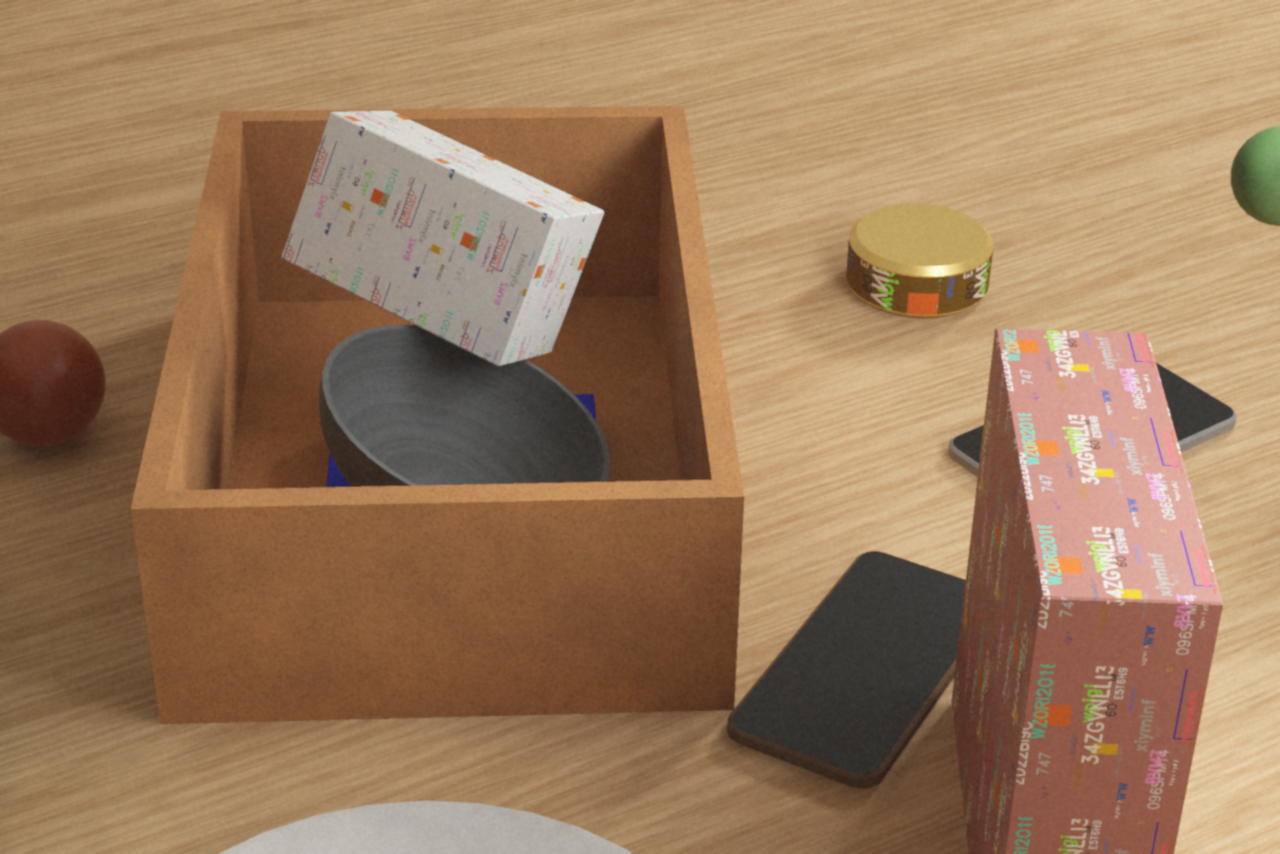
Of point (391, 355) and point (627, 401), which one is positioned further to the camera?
point (627, 401)

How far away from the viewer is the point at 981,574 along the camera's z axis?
95.4 centimetres

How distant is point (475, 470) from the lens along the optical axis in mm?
1140

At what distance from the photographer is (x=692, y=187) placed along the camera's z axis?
1.209 meters

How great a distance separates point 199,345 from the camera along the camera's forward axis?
3.559 feet

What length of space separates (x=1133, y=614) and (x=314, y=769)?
0.391 m

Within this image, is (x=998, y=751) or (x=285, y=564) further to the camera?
(x=285, y=564)

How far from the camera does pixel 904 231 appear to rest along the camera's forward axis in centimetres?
134.8

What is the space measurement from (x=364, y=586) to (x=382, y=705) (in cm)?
6.8

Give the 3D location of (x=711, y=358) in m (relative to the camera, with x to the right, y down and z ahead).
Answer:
(0.033, -0.032, 1.068)

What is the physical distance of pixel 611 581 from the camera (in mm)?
997

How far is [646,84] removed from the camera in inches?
62.64

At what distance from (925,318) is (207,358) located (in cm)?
43.9

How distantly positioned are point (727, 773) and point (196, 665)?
0.240 metres

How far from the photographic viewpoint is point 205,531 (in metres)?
0.971

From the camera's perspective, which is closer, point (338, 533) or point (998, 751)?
point (998, 751)

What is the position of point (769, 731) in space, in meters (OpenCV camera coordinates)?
(0.058, 0.136, 1.018)
